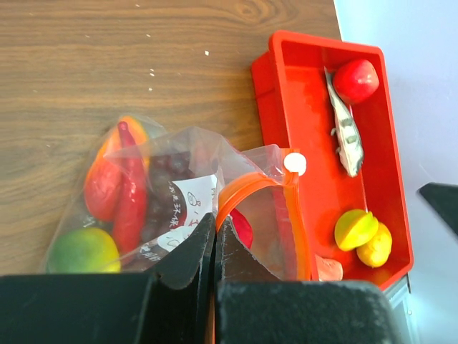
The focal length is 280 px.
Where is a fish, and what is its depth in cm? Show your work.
Location: (347, 129)
Edges: (325, 68), (357, 172)
Size in the image = √((357 − 325)² + (172 − 68)²) = 109 px
Physical size ≈ 21.0 cm
Depth = focal length × physical size ÷ size in the image = 280 × 21.0 ÷ 109 = 53.9 cm
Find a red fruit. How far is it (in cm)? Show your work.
Location: (356, 78)
Edges: (347, 63), (365, 100)
Size in the image = √((365 − 347)² + (100 − 63)²) = 41 px
Physical size ≈ 7.7 cm
Depth = focal length × physical size ÷ size in the image = 280 × 7.7 ÷ 41 = 52.6 cm
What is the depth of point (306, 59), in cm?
47.7
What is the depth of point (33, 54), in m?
0.29
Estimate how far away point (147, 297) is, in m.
0.04
